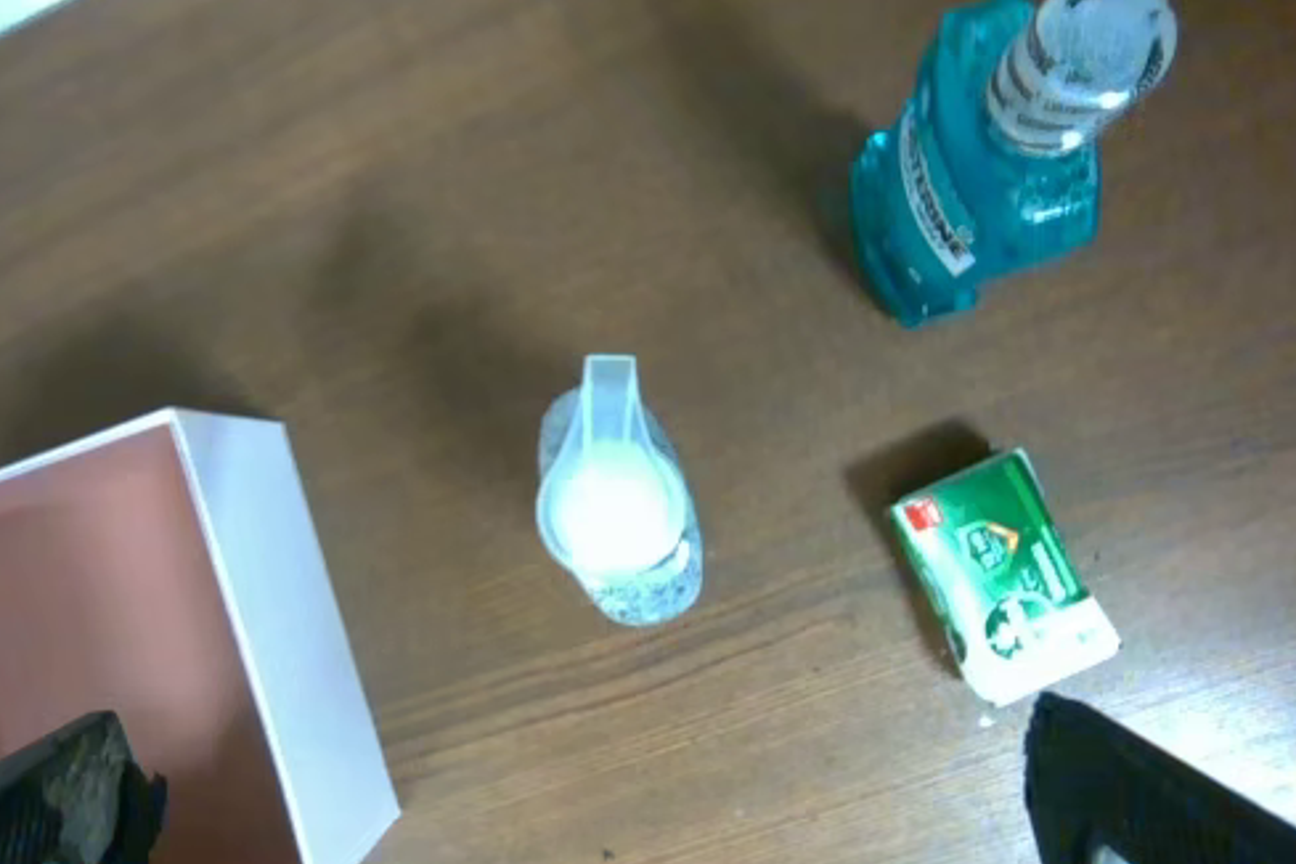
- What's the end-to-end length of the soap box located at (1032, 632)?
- It measures roughly 86 millimeters.
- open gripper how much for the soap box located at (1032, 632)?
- Something like 53 millimeters.
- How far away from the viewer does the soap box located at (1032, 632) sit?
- Somewhere near 327 millimeters.
